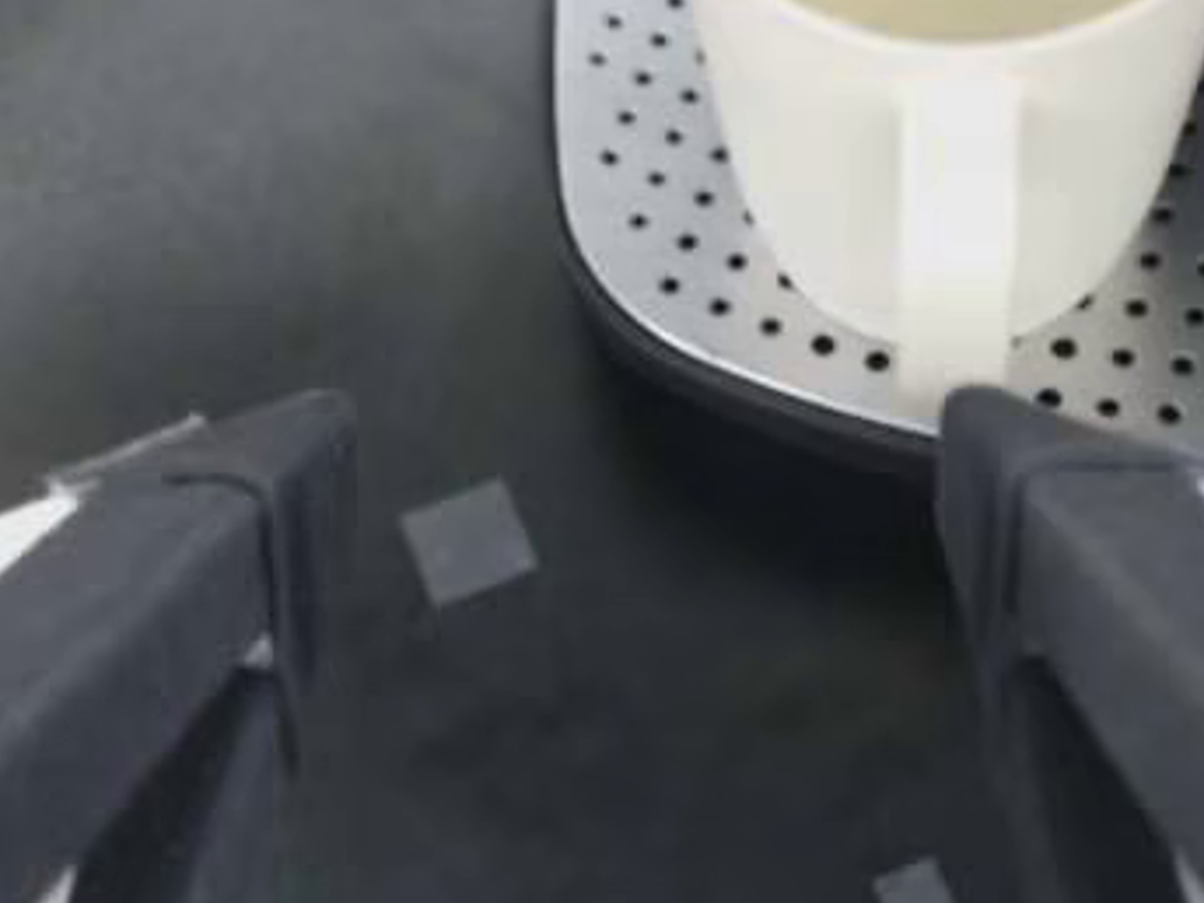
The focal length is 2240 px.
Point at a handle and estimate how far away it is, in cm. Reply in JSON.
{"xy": [964, 120], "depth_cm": 28.1}
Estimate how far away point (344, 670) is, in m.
0.368
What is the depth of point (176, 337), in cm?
40.4
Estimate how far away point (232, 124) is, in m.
0.426
